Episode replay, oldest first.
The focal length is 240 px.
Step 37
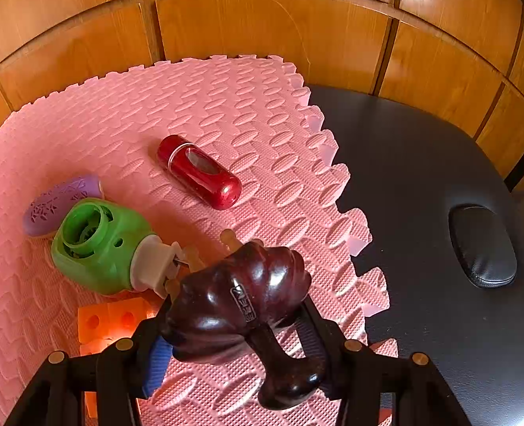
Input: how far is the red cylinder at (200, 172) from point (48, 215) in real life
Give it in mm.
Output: about 110 millimeters
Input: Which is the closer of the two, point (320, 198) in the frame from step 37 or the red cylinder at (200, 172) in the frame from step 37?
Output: the red cylinder at (200, 172) in the frame from step 37
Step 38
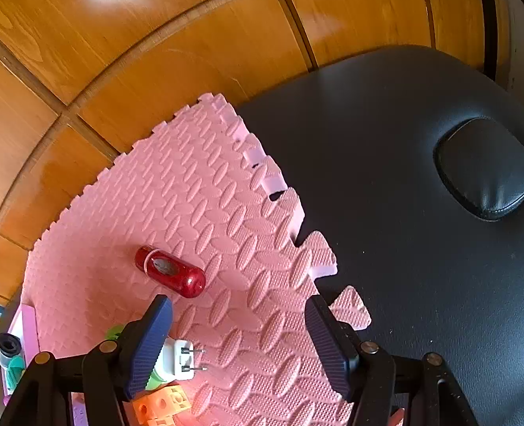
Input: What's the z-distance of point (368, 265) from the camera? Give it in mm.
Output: about 153 millimeters
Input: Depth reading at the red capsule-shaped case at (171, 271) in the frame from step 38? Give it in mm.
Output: about 166 millimeters
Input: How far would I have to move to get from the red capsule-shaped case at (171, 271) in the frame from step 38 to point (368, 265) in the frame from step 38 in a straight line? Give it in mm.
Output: about 142 millimeters
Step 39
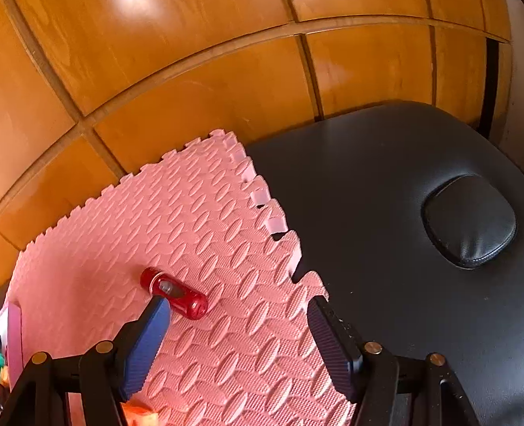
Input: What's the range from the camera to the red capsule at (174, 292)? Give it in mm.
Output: about 176 millimeters
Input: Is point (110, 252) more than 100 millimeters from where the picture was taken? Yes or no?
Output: yes
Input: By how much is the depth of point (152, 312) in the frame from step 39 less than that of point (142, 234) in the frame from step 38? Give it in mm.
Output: 147 millimeters
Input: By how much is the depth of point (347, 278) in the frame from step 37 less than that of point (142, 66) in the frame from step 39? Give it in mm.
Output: 149 millimeters
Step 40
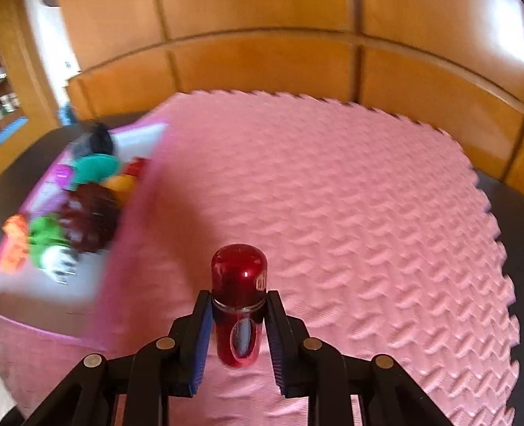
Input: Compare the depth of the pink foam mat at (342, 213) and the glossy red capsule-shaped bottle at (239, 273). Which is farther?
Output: the pink foam mat
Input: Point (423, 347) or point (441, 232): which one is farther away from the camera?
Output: point (441, 232)
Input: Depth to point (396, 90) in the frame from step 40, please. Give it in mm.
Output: about 344 millimeters
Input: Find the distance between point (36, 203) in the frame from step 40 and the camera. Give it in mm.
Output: about 223 millimeters
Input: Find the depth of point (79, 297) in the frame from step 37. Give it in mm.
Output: about 112 millimeters
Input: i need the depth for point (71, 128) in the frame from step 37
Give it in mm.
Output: about 213 millimeters
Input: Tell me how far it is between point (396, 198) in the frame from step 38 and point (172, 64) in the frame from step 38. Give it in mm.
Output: about 343 millimeters
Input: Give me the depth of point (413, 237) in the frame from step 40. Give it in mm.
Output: about 189 millimeters
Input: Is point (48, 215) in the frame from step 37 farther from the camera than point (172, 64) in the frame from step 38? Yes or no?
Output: no
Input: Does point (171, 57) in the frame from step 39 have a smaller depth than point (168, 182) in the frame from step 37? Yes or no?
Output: no
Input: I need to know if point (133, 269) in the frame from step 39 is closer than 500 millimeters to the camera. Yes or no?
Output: yes
